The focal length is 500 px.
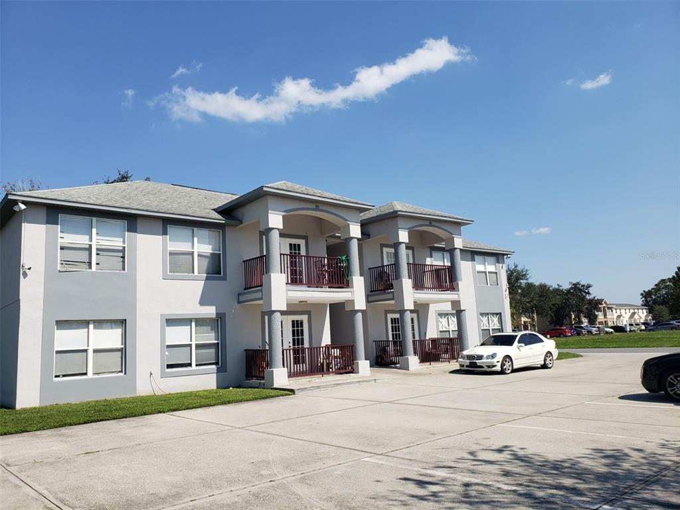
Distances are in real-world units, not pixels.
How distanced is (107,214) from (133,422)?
752cm

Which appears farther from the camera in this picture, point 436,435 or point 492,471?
point 436,435

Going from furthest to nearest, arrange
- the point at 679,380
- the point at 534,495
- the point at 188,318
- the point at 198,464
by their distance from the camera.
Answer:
the point at 188,318 → the point at 679,380 → the point at 198,464 → the point at 534,495

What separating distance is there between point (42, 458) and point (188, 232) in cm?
1083

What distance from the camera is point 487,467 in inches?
250

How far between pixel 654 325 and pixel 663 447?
8154 centimetres

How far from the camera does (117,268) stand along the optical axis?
16359mm

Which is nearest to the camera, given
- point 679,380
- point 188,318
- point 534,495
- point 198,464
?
point 534,495

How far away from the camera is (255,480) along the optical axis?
6273mm

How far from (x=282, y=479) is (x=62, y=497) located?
258cm

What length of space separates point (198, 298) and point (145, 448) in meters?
9.64

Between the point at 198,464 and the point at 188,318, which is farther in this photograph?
the point at 188,318

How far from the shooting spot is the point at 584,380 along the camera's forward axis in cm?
1545

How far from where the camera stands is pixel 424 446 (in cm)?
772

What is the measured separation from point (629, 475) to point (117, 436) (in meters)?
8.68

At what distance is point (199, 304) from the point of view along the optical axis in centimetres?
1783

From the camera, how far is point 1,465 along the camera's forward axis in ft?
25.5

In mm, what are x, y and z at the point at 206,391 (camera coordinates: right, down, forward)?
(-4356, 4443, 16375)

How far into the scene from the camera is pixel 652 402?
35.5 ft

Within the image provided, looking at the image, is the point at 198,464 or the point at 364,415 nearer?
the point at 198,464

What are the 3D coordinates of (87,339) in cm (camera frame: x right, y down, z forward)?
(-777, 260, 1546)

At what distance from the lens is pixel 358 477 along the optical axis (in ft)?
20.4

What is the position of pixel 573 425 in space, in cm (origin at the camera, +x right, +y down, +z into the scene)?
(404, 296, 871)
